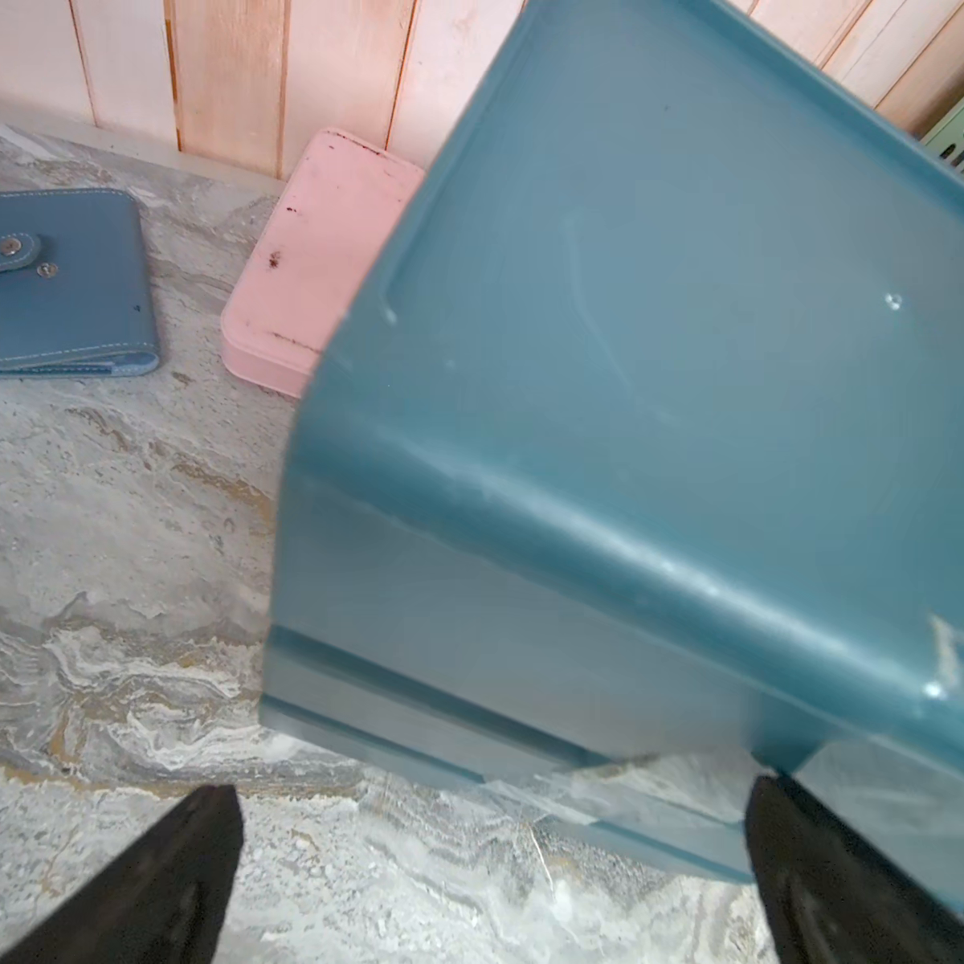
Prompt: If the image centre were the origin and the x-axis pointed right, would the blue wallet's x value be negative or positive?
Response: negative

Prompt: To reach the blue wallet from the image centre, should the gripper move towards or away from the image's left edge?
Response: towards

